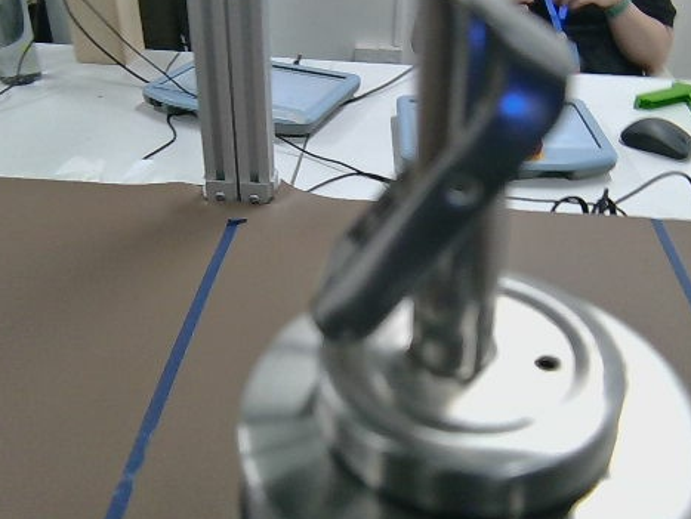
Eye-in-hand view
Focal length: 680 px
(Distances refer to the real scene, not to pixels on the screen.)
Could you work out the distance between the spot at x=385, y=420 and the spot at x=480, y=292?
35 millimeters.
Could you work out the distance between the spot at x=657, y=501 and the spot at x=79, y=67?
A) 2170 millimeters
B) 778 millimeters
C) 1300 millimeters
C) 1300 millimeters
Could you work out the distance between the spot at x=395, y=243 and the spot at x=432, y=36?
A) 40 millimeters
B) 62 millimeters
A) 40 millimeters
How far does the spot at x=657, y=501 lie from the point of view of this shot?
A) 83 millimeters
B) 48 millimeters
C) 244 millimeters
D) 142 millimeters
D) 142 millimeters
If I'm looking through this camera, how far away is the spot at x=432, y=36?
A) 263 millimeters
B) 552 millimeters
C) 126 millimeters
C) 126 millimeters
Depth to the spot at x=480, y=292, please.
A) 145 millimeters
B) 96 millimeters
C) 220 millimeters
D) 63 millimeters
A) 145 millimeters
